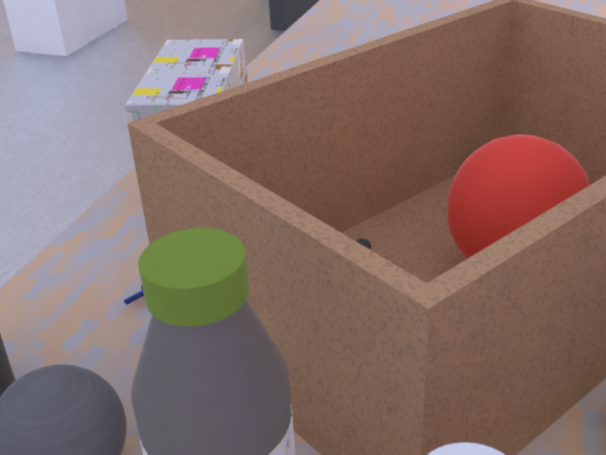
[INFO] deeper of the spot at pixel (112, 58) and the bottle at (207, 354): The spot at pixel (112, 58)
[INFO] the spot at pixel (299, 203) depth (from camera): 48 cm
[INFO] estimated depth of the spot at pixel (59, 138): 211 cm
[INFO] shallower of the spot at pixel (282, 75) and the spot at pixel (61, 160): The spot at pixel (282, 75)
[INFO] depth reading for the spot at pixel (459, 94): 54 cm
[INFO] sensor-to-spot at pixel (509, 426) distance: 34 cm
